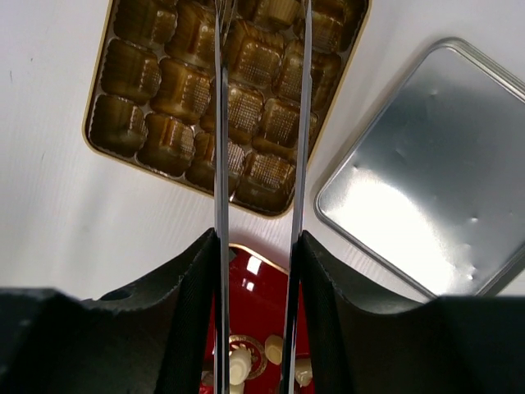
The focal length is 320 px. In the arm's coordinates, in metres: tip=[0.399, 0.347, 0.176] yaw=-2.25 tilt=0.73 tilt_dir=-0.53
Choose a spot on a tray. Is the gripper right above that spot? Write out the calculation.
Tray: at (425, 193)
Going straight down, the gripper lands at: (280, 194)
Error right in the image ≈ 0.127 m
Error up in the image ≈ 0.001 m
Image right, in the arm's axes = (cos(yaw), sin(yaw)) = (cos(-2.25), sin(-2.25)) = (-0.628, -0.778)
Image up, in the arm's axes = (-sin(yaw), cos(yaw)) = (0.778, -0.628)
Move = error right * image right + error up * image up = 0.127 * (-0.628, -0.778) + 0.001 * (0.778, -0.628) = (-0.079, -0.099) m
New position = tip + move = (0.399, 0.347) + (-0.079, -0.099) = (0.320, 0.248) m
Length of the move = sqrt((-0.079)^2 + (-0.099)^2) = 0.127 m
Lined up (within 0.02 m)? 0.127 >= 0.02, so no
